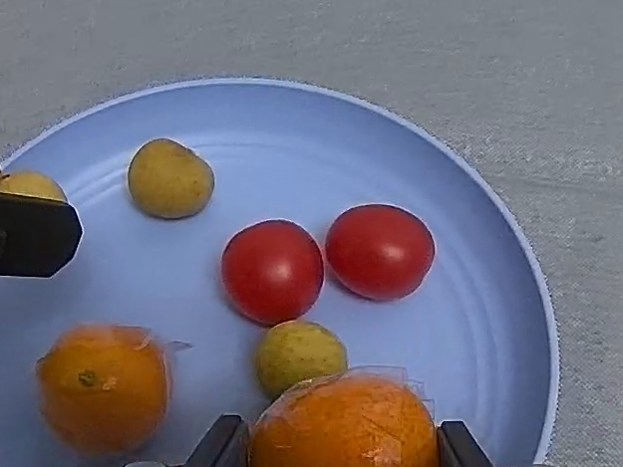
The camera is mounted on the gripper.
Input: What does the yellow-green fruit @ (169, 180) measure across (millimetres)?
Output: I'd put it at 31 millimetres.
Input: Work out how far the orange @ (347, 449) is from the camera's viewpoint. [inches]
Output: Roughly 5.2 inches from the viewpoint.
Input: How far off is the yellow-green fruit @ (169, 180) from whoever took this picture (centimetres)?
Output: It's 24.7 centimetres away.
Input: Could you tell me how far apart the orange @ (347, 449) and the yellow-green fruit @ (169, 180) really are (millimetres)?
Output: My estimate is 143 millimetres.
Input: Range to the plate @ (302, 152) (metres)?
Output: About 0.268 metres from the camera.
